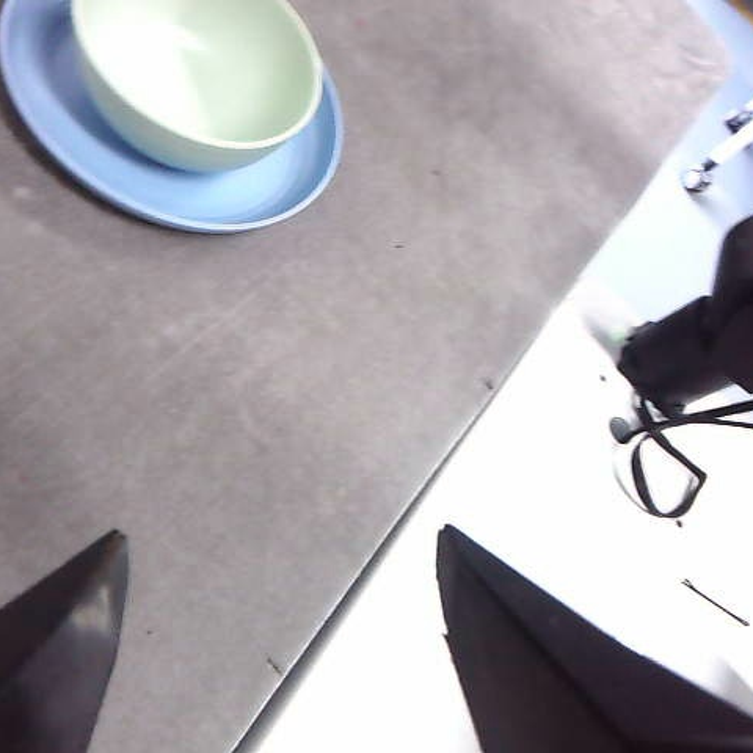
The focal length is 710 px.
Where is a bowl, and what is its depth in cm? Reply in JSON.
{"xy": [204, 85], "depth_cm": 44.8}
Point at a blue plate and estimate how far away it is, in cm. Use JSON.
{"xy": [250, 196], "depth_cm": 42.8}
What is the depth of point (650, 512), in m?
0.47
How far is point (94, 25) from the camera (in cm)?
39.8
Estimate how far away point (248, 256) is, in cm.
41.5
